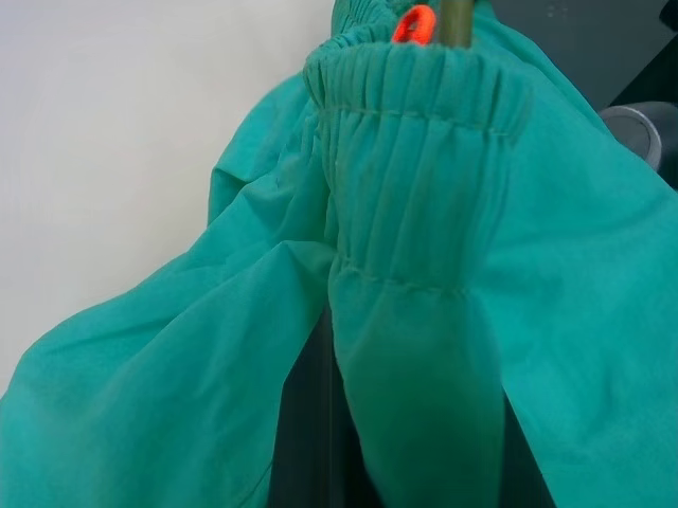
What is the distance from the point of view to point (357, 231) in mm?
64

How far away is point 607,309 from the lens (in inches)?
3.84

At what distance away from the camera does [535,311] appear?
0.315 feet

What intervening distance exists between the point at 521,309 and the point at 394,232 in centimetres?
5.1

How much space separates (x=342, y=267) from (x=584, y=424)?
2.75 inches

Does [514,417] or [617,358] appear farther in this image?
[617,358]

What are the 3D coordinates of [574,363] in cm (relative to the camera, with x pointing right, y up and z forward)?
(5.4, -2.5, 9.5)

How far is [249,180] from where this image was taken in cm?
15.0

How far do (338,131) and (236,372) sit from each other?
5.7 cm

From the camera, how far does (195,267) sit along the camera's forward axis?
0.125 metres

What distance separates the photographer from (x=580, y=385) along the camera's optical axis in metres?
0.094

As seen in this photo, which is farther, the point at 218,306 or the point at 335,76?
the point at 218,306

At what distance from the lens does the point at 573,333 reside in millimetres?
96

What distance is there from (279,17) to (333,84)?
0.234 m

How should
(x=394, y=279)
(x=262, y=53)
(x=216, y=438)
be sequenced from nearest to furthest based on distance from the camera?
(x=394, y=279), (x=216, y=438), (x=262, y=53)

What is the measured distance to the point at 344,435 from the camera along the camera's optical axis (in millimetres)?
61

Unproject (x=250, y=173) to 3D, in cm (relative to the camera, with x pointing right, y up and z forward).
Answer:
(-3.2, 3.1, 15.3)

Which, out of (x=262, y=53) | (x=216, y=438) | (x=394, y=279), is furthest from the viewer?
(x=262, y=53)

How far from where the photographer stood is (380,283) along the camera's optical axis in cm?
6.2

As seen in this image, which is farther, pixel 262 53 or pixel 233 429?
pixel 262 53

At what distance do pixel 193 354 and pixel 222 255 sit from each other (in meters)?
0.041

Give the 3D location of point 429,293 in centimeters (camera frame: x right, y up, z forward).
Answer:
(1.3, -0.5, 6.0)
